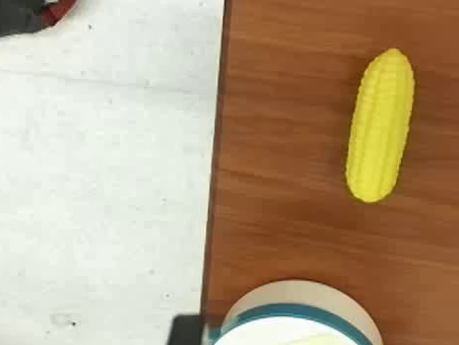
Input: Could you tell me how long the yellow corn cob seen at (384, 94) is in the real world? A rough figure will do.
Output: 3 inches.
